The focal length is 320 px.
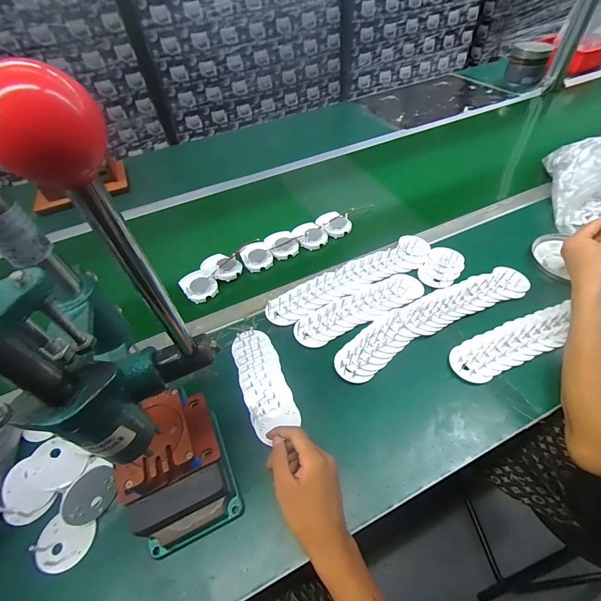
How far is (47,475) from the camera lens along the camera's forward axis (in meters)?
0.40

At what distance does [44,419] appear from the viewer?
19.6 cm

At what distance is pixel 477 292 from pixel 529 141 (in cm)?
113.7

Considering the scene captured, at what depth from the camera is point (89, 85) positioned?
140.4 centimetres

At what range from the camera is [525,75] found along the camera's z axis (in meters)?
1.20

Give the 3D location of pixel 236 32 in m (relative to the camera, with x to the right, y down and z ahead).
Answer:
(-0.346, -1.437, 1.737)

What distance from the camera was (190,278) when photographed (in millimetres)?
620

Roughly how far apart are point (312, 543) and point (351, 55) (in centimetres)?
254.7

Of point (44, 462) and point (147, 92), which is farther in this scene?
point (147, 92)

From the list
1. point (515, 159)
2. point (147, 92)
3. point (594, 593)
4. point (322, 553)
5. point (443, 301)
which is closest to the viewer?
point (322, 553)

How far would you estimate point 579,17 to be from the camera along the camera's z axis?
1.00m

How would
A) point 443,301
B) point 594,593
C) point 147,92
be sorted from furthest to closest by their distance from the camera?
1. point 147,92
2. point 594,593
3. point 443,301

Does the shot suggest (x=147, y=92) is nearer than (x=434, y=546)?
No

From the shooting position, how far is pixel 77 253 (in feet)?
0.98

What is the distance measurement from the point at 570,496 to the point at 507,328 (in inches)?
13.49

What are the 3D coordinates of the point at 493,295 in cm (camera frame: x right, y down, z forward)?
(33.3, -0.8, 56.4)

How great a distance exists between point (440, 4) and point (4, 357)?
112.32 inches

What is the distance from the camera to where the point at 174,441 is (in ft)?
1.14

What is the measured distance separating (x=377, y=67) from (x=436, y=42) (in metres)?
0.45

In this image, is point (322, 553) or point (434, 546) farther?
point (434, 546)

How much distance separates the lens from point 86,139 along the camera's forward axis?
11.5 cm

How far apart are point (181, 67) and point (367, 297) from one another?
5.956 feet

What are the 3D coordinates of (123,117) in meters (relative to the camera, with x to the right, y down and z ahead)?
(-0.912, -0.943, 1.660)
